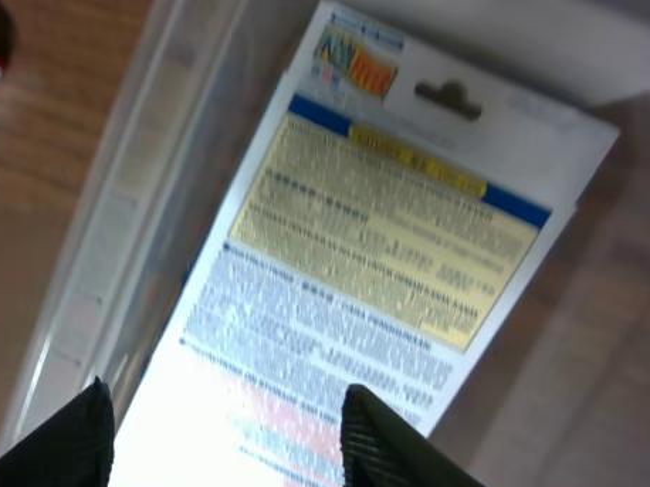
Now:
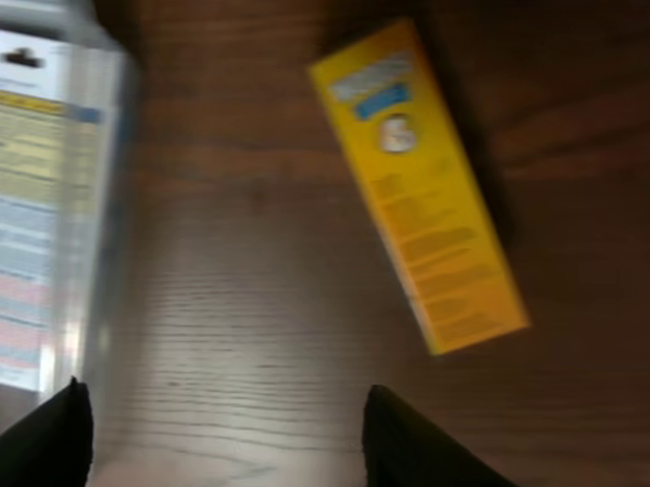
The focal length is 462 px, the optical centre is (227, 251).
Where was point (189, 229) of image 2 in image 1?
[544, 382]
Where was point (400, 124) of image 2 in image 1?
out of view
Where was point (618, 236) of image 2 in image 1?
out of view
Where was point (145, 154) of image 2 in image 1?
hidden
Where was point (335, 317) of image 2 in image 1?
out of view
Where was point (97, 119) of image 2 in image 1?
[538, 220]
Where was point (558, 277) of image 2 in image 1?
out of view
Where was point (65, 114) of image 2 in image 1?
[484, 196]
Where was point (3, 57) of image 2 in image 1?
[413, 87]
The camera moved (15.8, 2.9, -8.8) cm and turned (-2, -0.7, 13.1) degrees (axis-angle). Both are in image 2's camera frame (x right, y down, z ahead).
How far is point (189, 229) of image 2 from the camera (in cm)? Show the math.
In image 1: (544, 382)
Lens distortion: small
With the camera's turn undone = (544, 382) rotated by (2, 0.7, -13.1) degrees = (570, 290)
Disparity in x = 570 − 189 = 381 px
Pixels from centre = 570 − 227 = 343 px
Depth = (focal length × move right − pixels from centre × move ahead) / disparity = (462 × 15.8 − 343 × (-8.8)) / 381 = (7299.6 − (-3018.4)) / 381 = 10318 / 381 = 27.1 cm
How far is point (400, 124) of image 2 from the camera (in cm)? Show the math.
In image 1: out of view, so can't triangulate
Depth by eye ≈ 18.8 cm
